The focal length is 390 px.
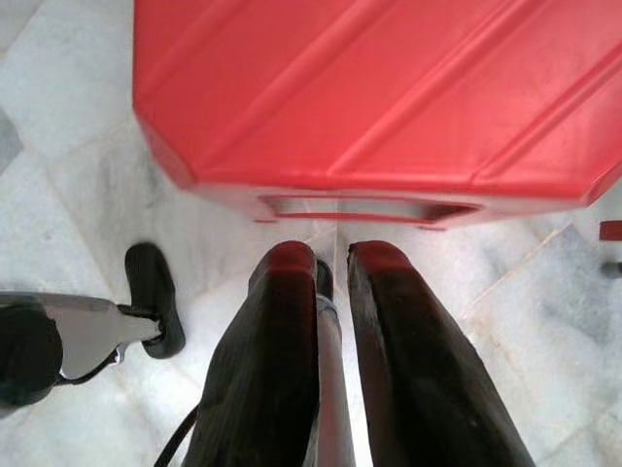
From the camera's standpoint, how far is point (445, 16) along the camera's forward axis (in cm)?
18.2

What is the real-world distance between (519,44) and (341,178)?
0.10m

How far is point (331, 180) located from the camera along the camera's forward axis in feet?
0.64

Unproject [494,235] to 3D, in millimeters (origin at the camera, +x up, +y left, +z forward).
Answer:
(-11, -284, 601)

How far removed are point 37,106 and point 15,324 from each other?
1.499 ft

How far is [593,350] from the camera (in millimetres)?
617

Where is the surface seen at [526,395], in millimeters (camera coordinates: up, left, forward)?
(-272, -354, 636)

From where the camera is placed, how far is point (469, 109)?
0.19 metres

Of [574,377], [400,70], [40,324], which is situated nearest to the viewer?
[400,70]

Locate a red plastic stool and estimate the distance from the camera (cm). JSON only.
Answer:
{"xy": [389, 88], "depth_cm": 18.7}

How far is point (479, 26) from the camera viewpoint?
0.598 feet

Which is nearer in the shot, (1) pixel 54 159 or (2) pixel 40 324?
(2) pixel 40 324

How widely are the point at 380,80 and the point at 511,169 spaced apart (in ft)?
0.25

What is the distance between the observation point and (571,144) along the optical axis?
0.19m

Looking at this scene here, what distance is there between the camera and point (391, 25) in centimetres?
18.4

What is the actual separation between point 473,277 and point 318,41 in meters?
0.52

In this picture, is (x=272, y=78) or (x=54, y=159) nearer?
(x=272, y=78)

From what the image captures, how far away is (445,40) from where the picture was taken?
0.602 feet
